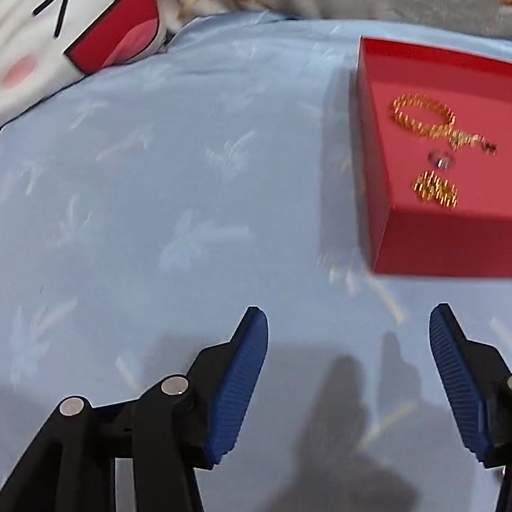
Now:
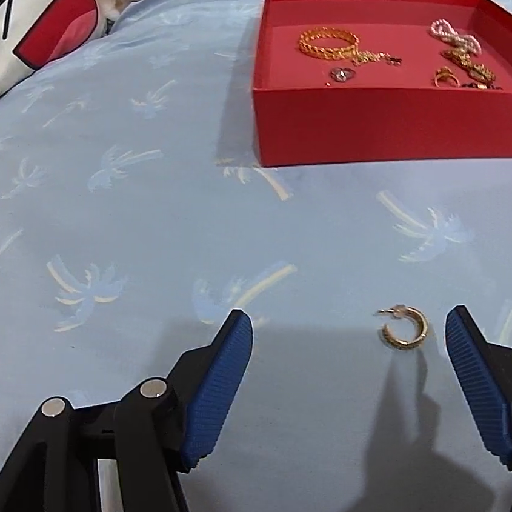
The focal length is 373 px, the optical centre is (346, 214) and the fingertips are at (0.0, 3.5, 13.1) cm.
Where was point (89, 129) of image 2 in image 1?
[155, 178]
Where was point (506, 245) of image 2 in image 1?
out of view
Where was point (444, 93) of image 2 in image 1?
out of view
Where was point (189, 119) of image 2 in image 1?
[279, 192]
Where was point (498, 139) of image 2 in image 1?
out of view
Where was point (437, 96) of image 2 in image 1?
out of view
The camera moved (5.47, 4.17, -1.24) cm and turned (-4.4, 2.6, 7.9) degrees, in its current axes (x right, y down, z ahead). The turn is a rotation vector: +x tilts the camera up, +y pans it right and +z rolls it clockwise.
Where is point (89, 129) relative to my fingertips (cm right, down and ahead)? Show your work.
In image 1: (155, 178)
Lens distortion: too large to triangulate
Depth ≈ 22.8 cm
Right of the camera ≈ -19.4 cm
Down from the camera ≈ -6.4 cm
From the fingertips = (right, down, depth) − fingertips = (-19.4, -6.4, 22.8) − (0.0, 3.5, 13.1) = (-19.4, -9.9, 9.7) cm
Between the fingers? no
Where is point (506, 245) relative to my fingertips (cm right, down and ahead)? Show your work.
In image 1: out of view, so can't triangulate
Depth ≈ 17.4 cm
Right of the camera ≈ 8.0 cm
Down from the camera ≈ 1.5 cm
From the fingertips = (right, down, depth) − fingertips = (8.0, 1.5, 17.4) − (0.0, 3.5, 13.1) = (8.0, -2.0, 4.3) cm
Between the fingers? no
